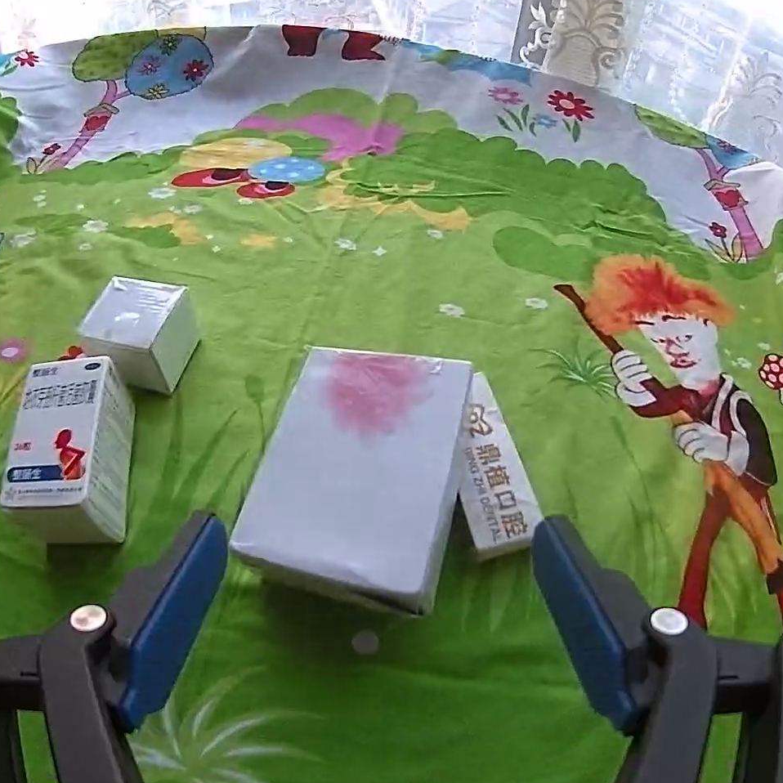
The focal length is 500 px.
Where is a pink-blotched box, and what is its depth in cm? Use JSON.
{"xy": [354, 464], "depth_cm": 16.4}
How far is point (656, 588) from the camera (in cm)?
18.2
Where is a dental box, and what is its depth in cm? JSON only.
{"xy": [493, 476], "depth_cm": 19.4}
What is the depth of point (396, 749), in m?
0.144
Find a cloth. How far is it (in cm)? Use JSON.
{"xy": [374, 775], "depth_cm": 13.7}
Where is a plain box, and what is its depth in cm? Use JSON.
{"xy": [141, 329], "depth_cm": 20.0}
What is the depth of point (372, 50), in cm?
40.2
